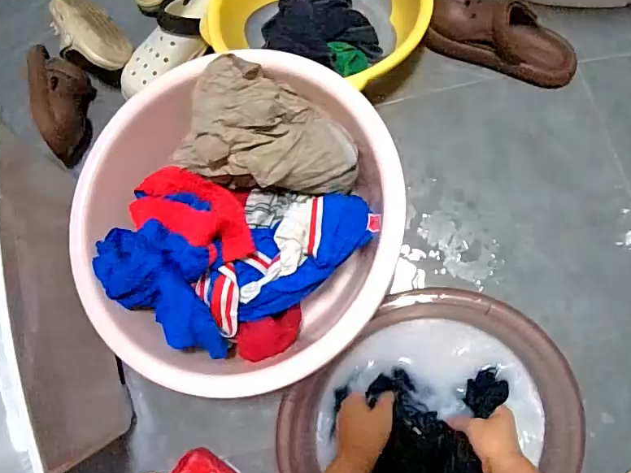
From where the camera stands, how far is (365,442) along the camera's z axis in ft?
1.62

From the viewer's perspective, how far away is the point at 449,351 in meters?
0.58

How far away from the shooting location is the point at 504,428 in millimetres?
490

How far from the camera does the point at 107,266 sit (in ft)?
1.82

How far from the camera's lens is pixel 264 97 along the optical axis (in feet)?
1.79

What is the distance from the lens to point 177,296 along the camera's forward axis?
0.53m

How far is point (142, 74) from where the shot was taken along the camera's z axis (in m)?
0.67

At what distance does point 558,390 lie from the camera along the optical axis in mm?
486

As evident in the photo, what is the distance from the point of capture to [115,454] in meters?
0.65
